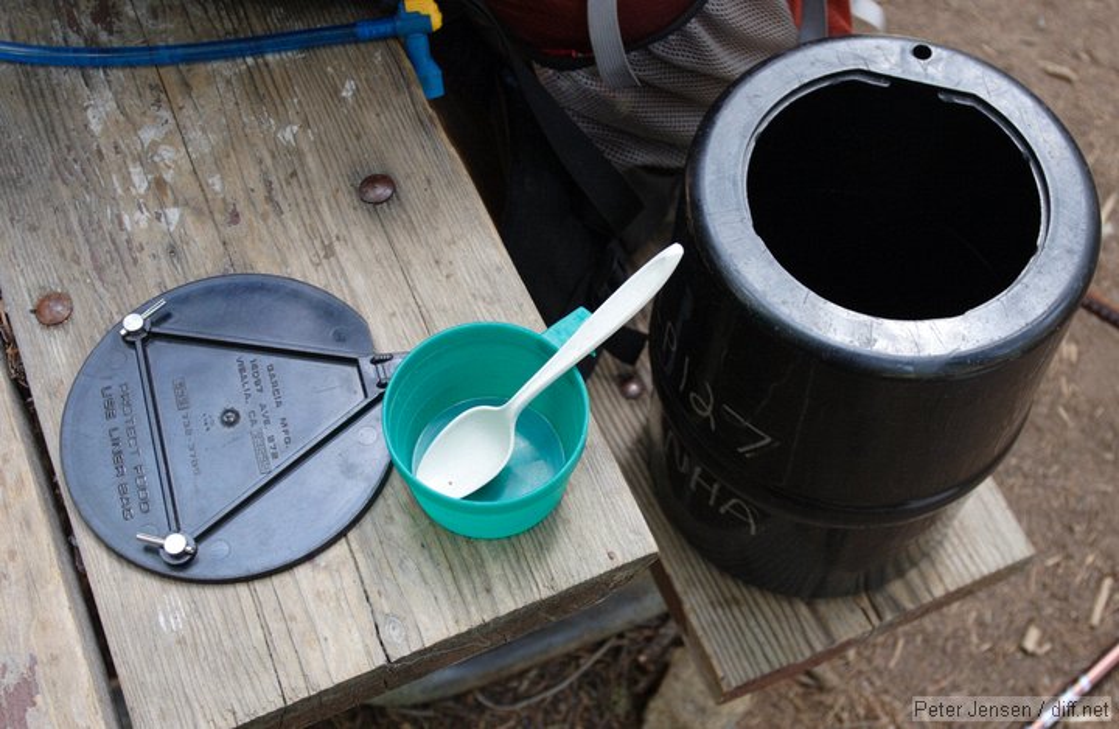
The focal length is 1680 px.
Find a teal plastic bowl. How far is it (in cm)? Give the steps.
Position in the image: (490, 383)
Endpoints: (467, 324), (516, 532)
Size in the image = √((516 − 467)² + (532 − 324)²) = 214 px
Physical size ≈ 10.6 cm
Distance = focal length × physical size ÷ size in the image = 1680 × 10.6 ÷ 214 = 83.2 cm
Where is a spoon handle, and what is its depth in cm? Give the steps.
Position in the image: (602, 324)
Endpoints: (508, 411), (681, 247)
Size in the image = √((681 − 508)² + (411 − 247)²) = 238 px
Physical size ≈ 11.2 cm
Distance = focal length × physical size ÷ size in the image = 1680 × 11.2 ÷ 238 = 79.1 cm
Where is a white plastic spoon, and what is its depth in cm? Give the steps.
Position in the image: (498, 426)
Endpoints: (429, 485), (681, 249)
Size in the image = √((681 − 429)² + (485 − 249)²) = 345 px
Physical size ≈ 16.9 cm
Distance = focal length × physical size ÷ size in the image = 1680 × 16.9 ÷ 345 = 82.3 cm
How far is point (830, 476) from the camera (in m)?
0.87
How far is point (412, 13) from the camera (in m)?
0.95
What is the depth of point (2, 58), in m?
0.94
